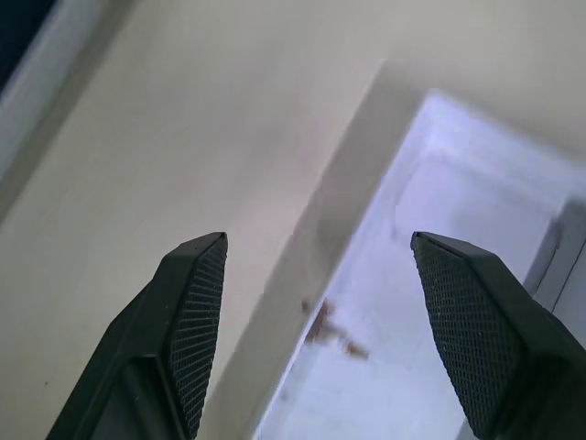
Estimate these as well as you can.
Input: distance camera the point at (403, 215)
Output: 16.3 centimeters
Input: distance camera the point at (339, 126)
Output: 16.9 centimeters
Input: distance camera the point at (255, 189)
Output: 16.5 centimeters
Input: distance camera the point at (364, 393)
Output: 15.6 centimeters
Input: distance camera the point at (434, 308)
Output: 9.0 centimeters
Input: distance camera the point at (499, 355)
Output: 6.3 centimeters
